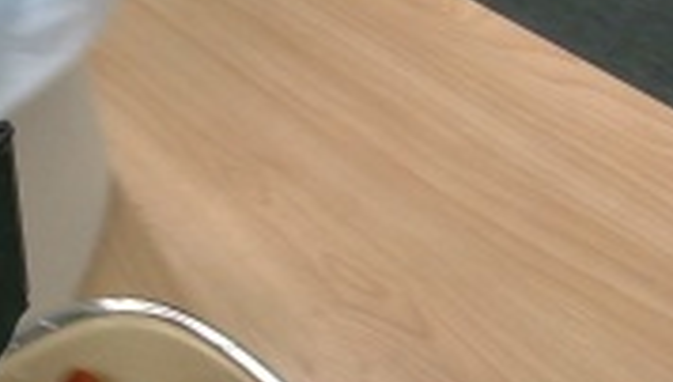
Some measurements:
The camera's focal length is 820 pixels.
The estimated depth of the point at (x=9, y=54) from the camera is 7.8 inches.
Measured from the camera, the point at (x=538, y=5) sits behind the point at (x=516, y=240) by 39.3 inches.
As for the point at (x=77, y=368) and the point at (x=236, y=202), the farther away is the point at (x=236, y=202).
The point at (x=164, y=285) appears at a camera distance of 14.6 inches.
